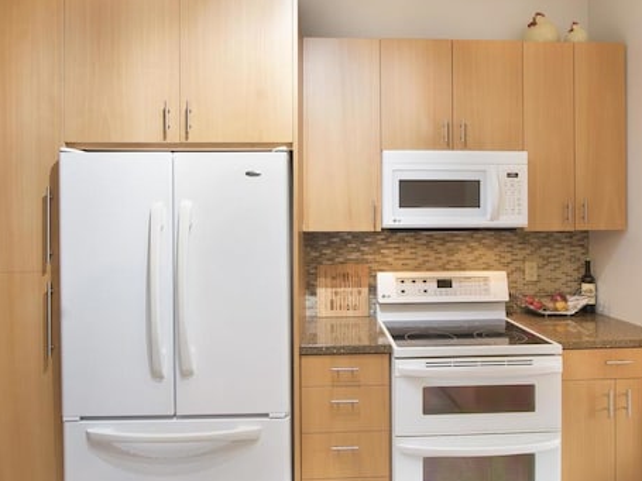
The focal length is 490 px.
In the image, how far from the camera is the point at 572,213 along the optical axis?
7.74 ft

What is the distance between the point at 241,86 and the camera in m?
2.01

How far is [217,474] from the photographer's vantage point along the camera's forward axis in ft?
6.48

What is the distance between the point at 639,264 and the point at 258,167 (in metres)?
1.86

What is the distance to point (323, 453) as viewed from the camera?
204 centimetres

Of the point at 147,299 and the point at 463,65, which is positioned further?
the point at 463,65

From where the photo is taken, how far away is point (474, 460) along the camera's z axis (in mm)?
2022

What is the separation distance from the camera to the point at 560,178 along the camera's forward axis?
2.35 m

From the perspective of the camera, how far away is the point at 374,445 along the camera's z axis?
6.70ft

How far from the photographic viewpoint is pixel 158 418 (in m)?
1.97

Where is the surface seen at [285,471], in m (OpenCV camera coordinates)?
(-0.14, 0.92, 1.97)

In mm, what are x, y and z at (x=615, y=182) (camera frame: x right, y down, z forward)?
(1477, -290, 2347)

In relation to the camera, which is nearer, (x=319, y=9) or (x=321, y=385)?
(x=321, y=385)

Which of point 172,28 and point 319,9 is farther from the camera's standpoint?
point 319,9

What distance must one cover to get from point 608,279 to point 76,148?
105 inches

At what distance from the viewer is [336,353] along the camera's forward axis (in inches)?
80.5

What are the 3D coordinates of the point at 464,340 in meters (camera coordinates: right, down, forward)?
(0.63, 0.44, 2.11)

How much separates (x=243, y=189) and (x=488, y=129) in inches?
49.1

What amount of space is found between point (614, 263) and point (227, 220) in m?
1.99

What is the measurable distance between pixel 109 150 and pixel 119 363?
2.87ft

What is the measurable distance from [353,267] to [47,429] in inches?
60.1
